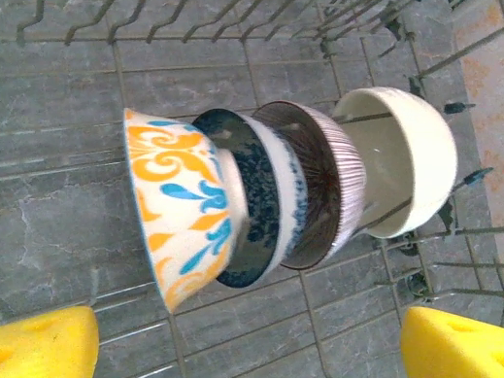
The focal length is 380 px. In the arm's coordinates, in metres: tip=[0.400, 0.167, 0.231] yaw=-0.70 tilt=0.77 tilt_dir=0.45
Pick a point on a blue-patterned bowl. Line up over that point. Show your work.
Blue-patterned bowl: pixel (272, 176)
Spot straight below the gripper: (172, 298)
Gap right in the image ≈ 0.048 m
Gap up in the image ≈ 0.064 m
Image right, in the arm's axes = (cos(yaw), sin(yaw)) = (cos(-0.70), sin(-0.70)) = (0.765, -0.644)
Image up, in the arm's axes = (-sin(yaw), cos(yaw)) = (0.644, 0.765)
Move = gap right × image right + gap up × image up = 0.048 × (0.765, -0.644) + 0.064 × (0.644, 0.765) = (0.078, 0.018) m
Target = tip + move = (0.400, 0.167) + (0.078, 0.018) = (0.478, 0.185) m
Distance to move = √(0.078² + 0.018²) = 0.080 m
Lined up before moving (within 0.02 m)? 0.080 ≥ 0.02, so no
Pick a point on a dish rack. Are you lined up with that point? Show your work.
Dish rack: pixel (300, 345)
Spot straight below the gripper: (172, 298)
Gap right in the image ≈ 0.134 m
Gap up in the image ≈ -0.049 m
Image right, in the arm's axes = (cos(yaw), sin(yaw)) = (cos(-0.70), sin(-0.70)) = (0.765, -0.644)
Image up, in the arm's axes = (-sin(yaw), cos(yaw)) = (0.644, 0.765)
Move = gap right × image right + gap up × image up = 0.134 × (0.765, -0.644) + (-0.049) × (0.644, 0.765) = (0.071, -0.124) m
Target = tip + move = (0.400, 0.167) + (0.071, -0.124) = (0.471, 0.043) m
Distance to move = √(0.071² + (-0.124)²) = 0.143 m
Lined up (within 0.02 m)? 0.143 ≥ 0.02, so no
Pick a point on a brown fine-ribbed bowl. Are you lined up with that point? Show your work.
Brown fine-ribbed bowl: pixel (333, 166)
Spot straight below the gripper: (172, 298)
Gap right in the image ≈ 0.085 m
Gap up in the image ≈ 0.072 m
Image right, in the arm's axes = (cos(yaw), sin(yaw)) = (cos(-0.70), sin(-0.70)) = (0.765, -0.644)
Image up, in the arm's axes = (-sin(yaw), cos(yaw)) = (0.644, 0.765)
Move = gap right × image right + gap up × image up = 0.085 × (0.765, -0.644) + 0.072 × (0.644, 0.765) = (0.111, 0.000) m
Target = tip + move = (0.400, 0.167) + (0.111, 0.000) = (0.511, 0.167) m
Distance to move = √(0.111² + 0.000²) = 0.111 m
Lined up (within 0.02 m)? 0.111 ≥ 0.02, so no
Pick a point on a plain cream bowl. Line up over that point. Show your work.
Plain cream bowl: pixel (415, 137)
Spot straight below the gripper: (172, 298)
Gap right in the image ≈ 0.146 m
Gap up in the image ≈ 0.097 m
Image right, in the arm's axes = (cos(yaw), sin(yaw)) = (cos(-0.70), sin(-0.70)) = (0.765, -0.644)
Image up, in the arm's axes = (-sin(yaw), cos(yaw)) = (0.644, 0.765)
Move = gap right × image right + gap up × image up = 0.146 × (0.765, -0.644) + 0.097 × (0.644, 0.765) = (0.174, -0.020) m
Target = tip + move = (0.400, 0.167) + (0.174, -0.020) = (0.574, 0.147) m
Distance to move = √(0.174² + (-0.020)²) = 0.175 m
Lined up before moving (within 0.02 m)? 0.175 ≥ 0.02, so no
